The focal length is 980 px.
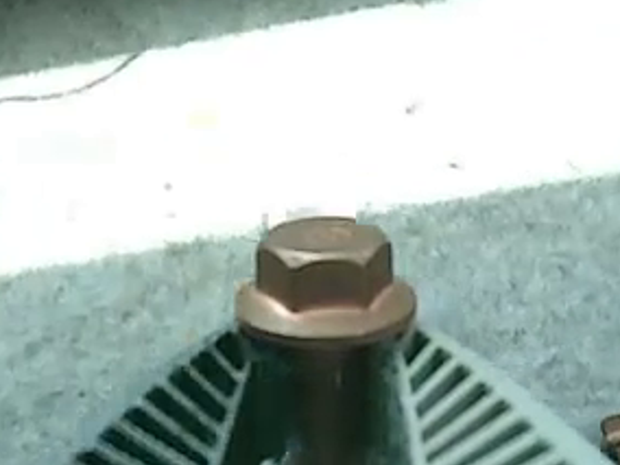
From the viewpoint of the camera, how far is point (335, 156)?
1.207ft

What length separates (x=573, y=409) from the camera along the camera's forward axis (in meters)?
0.31

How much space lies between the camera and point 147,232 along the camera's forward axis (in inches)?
13.99

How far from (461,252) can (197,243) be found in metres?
0.09

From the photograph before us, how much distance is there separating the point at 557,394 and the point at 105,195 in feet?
0.57

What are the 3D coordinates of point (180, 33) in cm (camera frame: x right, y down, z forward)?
(-5.3, -8.2, 40.3)

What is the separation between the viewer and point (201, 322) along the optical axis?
1.100 feet

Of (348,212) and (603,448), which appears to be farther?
(348,212)

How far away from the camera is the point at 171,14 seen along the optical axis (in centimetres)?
40.9

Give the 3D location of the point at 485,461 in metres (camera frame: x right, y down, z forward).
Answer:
(0.018, 0.023, 0.099)

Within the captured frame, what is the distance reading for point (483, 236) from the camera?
346mm

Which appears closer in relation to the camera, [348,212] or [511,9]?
[348,212]

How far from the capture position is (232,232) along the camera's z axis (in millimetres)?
353

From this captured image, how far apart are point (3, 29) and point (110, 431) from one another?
13.26 inches

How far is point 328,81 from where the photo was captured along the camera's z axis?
0.39 m

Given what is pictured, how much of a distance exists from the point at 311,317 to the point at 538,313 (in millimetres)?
225
